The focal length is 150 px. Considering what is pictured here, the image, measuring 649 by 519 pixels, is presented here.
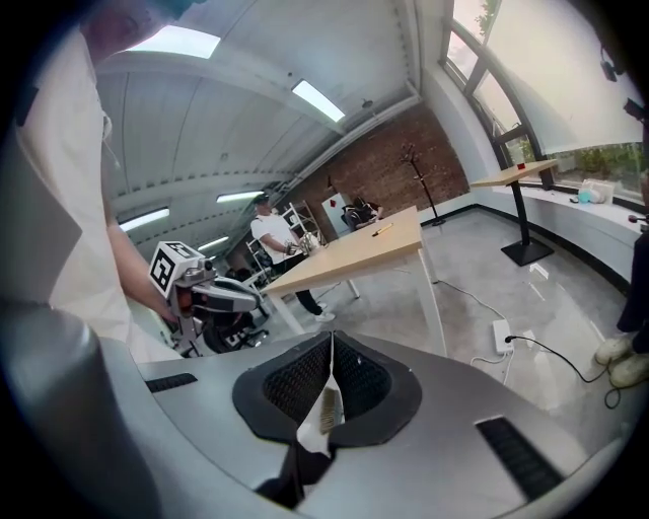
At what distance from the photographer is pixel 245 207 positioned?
12.243 ft

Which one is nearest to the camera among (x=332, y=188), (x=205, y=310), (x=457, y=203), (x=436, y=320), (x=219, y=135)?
(x=205, y=310)

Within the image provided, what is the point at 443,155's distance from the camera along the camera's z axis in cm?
216.9

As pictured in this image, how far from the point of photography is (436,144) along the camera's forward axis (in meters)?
2.13

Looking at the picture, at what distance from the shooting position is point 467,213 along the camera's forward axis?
2232mm

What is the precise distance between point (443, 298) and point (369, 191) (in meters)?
2.80

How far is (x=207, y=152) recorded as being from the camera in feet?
4.67

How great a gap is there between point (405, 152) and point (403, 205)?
1074 mm

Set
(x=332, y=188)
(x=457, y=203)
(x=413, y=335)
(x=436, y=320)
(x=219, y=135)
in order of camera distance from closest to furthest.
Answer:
1. (x=436, y=320)
2. (x=413, y=335)
3. (x=219, y=135)
4. (x=457, y=203)
5. (x=332, y=188)

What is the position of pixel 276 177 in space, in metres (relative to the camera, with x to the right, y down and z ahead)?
(-1.249, -1.913, 3.244)

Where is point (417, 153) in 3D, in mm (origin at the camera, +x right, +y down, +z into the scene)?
(1686, -2053, 2392)

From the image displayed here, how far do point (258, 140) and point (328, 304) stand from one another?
2612 mm

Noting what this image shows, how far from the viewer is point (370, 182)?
10.083ft

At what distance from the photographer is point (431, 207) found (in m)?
2.70

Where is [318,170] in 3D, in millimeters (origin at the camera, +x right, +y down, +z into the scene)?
(-268, -2183, 3464)

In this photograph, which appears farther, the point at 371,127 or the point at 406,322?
the point at 371,127

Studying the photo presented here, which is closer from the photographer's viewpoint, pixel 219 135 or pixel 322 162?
pixel 219 135

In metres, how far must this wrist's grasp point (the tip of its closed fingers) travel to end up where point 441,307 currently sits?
1.22

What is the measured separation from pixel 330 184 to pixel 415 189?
75.68 inches

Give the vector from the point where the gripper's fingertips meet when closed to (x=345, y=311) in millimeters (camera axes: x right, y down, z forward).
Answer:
(167, 487, 1439)

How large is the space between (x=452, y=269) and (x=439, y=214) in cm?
206.9

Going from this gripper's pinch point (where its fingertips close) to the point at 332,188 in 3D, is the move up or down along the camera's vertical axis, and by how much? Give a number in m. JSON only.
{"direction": "up", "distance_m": 1.779}

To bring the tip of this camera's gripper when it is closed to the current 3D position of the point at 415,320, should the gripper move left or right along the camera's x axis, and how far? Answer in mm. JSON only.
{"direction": "right", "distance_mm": 625}

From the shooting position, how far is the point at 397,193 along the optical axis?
292.3 cm

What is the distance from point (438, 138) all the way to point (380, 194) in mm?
1618

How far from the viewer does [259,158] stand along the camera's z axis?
7.625 ft
